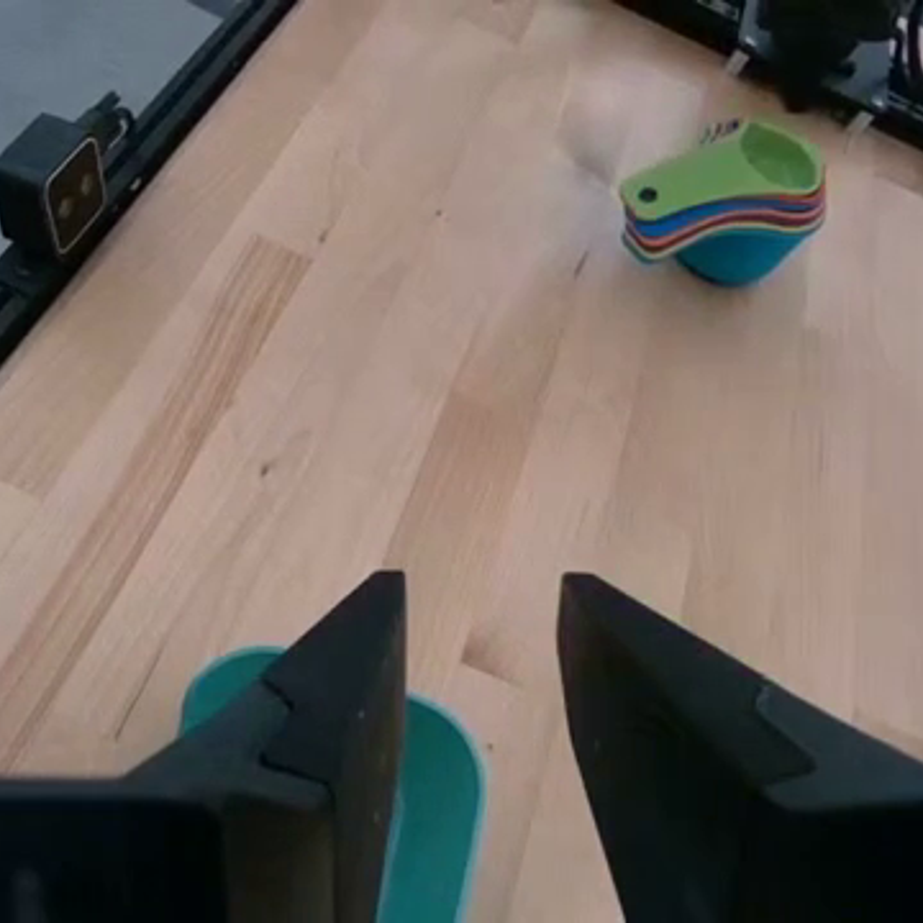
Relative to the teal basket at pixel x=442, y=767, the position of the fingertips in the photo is higher.
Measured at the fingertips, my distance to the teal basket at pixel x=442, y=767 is 206 millimetres.
